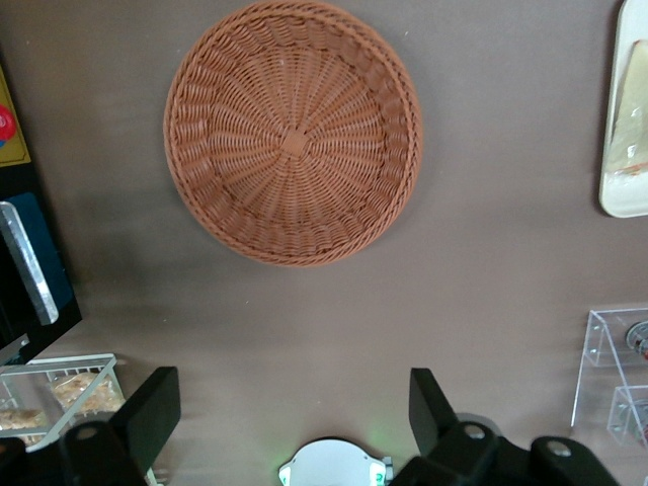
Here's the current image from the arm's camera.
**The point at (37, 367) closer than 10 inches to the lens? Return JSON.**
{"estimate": false}

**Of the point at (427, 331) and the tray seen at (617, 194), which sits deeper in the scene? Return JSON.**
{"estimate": "point at (427, 331)"}

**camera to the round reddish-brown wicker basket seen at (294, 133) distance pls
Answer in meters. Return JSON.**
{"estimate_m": 0.477}

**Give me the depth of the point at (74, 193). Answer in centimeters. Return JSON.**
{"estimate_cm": 53.2}

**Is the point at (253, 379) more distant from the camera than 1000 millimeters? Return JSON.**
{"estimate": false}

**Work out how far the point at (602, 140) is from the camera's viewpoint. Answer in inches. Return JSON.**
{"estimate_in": 18.8}

